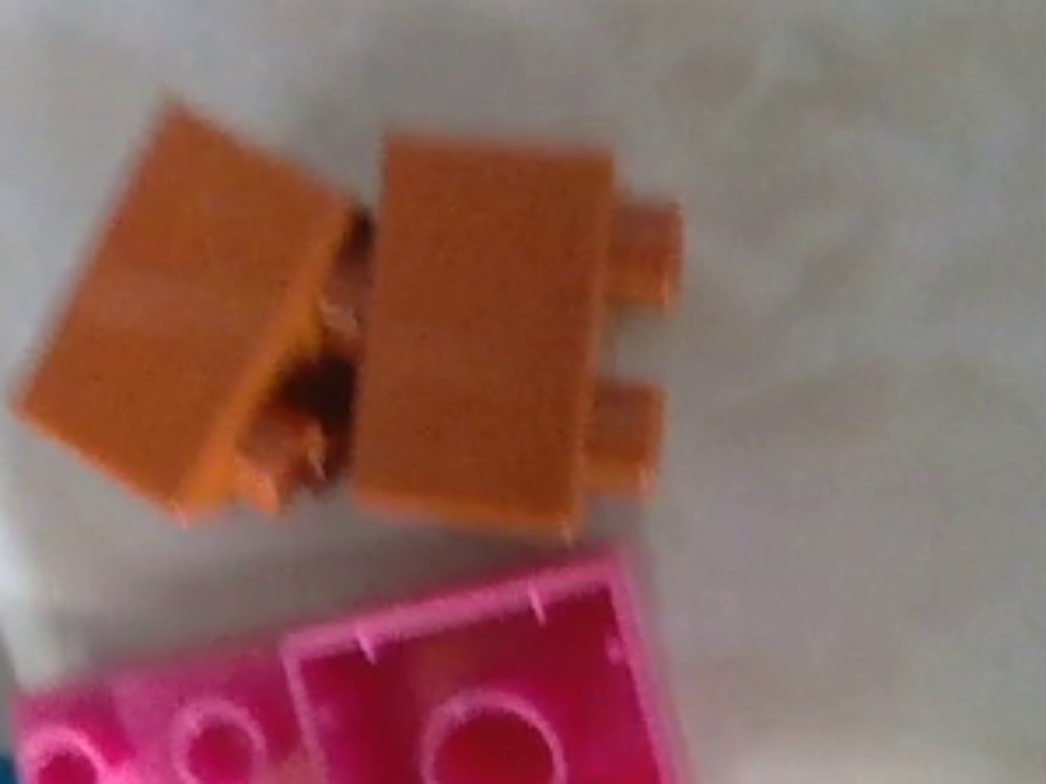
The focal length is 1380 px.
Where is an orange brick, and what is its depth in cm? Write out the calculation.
Position in the image: (183, 365)
Edge pixels: (144, 492), (305, 174)
Span in pixels = √((305 − 144)² + (492 − 174)²) = 356 px
Physical span ≈ 3.1 cm
Depth = focal length × physical span ÷ span in pixels = 1380 × 3.1 ÷ 356 = 12.0 cm
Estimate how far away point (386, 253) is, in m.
0.114
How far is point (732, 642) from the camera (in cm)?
14.0
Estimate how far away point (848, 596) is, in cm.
13.7
